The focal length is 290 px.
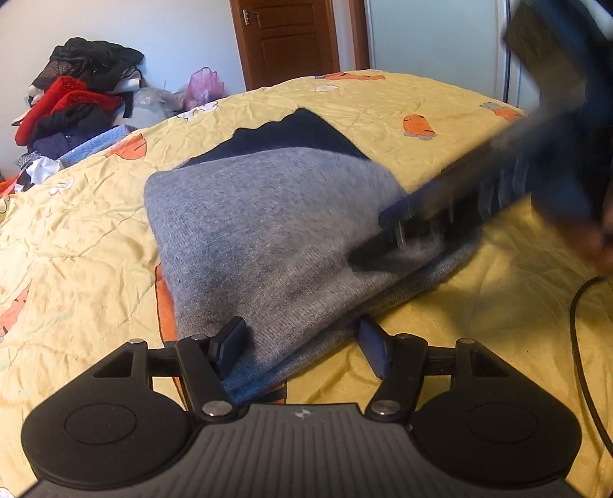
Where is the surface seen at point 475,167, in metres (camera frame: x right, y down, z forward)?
(0.072, -0.038, 0.098)

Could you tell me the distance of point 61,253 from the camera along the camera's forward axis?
27.3 cm

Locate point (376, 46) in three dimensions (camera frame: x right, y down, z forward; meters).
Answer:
(0.417, -1.155, 1.206)

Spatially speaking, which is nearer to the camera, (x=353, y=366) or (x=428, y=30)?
(x=353, y=366)

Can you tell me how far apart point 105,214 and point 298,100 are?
422 mm

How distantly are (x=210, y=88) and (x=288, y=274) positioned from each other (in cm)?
204.5

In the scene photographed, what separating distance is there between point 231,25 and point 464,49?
1911 mm

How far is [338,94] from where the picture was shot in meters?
0.539

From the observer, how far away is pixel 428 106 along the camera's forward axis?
467 millimetres

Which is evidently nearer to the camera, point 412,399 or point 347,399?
point 412,399

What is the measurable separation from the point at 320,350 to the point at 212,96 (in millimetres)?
2072

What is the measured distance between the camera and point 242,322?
0.143m

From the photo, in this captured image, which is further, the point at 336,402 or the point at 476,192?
the point at 336,402

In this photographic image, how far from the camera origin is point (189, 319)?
0.499 ft

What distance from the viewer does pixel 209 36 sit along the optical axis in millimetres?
1745

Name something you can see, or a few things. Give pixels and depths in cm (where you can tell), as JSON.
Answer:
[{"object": "black cable", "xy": [576, 344]}, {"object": "folded grey knit garment", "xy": [275, 229], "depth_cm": 19.3}, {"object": "brown door", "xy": [287, 38], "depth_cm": 203.8}, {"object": "yellow bedspread", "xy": [76, 238], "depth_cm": 29.0}]

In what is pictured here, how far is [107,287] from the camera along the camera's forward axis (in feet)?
0.732

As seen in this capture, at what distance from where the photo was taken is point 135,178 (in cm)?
38.3
